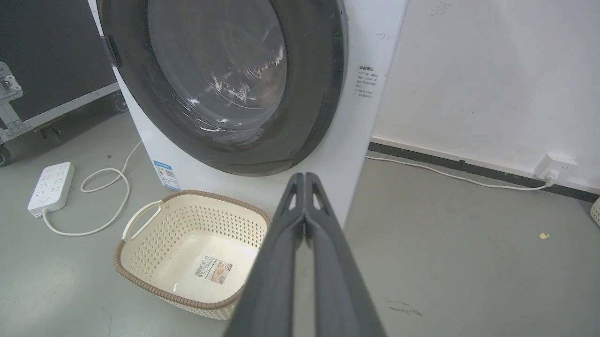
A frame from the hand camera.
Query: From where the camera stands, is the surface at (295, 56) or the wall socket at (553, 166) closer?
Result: The surface at (295, 56).
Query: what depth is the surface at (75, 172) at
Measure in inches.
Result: About 33.8 inches.
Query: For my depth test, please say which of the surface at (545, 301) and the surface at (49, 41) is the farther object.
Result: The surface at (49, 41).
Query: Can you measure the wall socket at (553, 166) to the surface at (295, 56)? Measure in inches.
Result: About 41.1 inches.
